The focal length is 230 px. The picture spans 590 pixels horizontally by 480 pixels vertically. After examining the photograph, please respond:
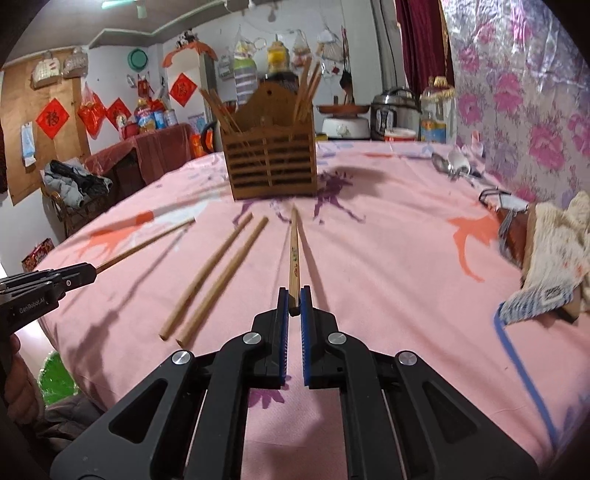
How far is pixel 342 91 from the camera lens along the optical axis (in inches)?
82.18

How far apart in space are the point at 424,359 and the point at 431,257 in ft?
0.372

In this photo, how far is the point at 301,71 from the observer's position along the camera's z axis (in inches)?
79.99

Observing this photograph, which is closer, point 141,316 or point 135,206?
point 141,316

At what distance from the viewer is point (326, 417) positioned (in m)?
0.089

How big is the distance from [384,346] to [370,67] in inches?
98.54

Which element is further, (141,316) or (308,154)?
(308,154)

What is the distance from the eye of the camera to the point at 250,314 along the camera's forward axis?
16.3 cm

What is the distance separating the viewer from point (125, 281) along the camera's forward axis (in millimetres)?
207

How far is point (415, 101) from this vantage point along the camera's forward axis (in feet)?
2.549

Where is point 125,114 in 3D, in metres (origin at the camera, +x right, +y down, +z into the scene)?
(-2.127, -1.524, 1.931)

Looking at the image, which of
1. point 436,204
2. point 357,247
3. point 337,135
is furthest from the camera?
point 337,135

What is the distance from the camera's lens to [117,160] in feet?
4.485

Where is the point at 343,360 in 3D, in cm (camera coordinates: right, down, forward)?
(1.7, 4.3, 6.9)

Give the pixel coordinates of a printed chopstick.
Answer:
(294,251)

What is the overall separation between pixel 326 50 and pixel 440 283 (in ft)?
8.741

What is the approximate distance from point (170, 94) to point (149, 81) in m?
0.663

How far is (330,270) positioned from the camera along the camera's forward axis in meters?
0.197
